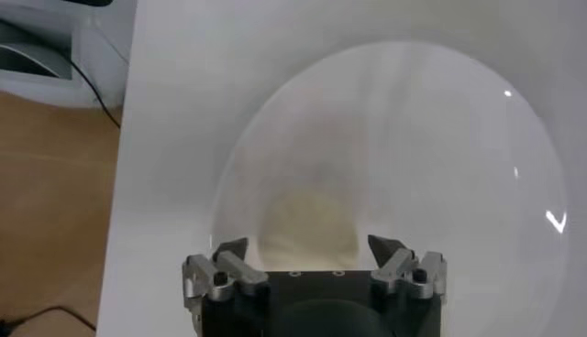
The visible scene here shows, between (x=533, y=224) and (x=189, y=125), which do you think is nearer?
(x=189, y=125)

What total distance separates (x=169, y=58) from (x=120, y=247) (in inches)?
5.89

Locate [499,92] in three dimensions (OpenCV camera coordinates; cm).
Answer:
(17.1, -6.9, 25.1)

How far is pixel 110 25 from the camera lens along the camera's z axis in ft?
2.186

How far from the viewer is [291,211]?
24.4cm

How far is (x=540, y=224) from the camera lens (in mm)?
272

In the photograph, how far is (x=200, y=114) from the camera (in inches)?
9.24

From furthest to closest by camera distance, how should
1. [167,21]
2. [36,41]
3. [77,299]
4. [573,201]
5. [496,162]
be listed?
[77,299] → [36,41] → [573,201] → [496,162] → [167,21]

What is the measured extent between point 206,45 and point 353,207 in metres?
0.175

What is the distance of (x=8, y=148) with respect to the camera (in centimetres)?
88.4

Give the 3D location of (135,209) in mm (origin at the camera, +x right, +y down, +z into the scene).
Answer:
(-123, 27, 230)

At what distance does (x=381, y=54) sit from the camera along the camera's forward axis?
0.232 metres

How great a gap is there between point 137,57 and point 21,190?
0.982 meters

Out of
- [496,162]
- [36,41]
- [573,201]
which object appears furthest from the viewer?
[36,41]

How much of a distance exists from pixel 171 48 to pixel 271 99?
0.087 m

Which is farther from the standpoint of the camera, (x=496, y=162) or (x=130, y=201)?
(x=496, y=162)

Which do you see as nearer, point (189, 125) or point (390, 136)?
point (189, 125)

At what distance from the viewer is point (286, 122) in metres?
0.229

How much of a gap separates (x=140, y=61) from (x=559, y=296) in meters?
0.443

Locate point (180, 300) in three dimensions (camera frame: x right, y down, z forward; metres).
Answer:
(-0.092, 0.101, 0.239)

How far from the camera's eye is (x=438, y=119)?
0.847 ft

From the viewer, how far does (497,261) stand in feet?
0.913

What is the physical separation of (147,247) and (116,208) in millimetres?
38
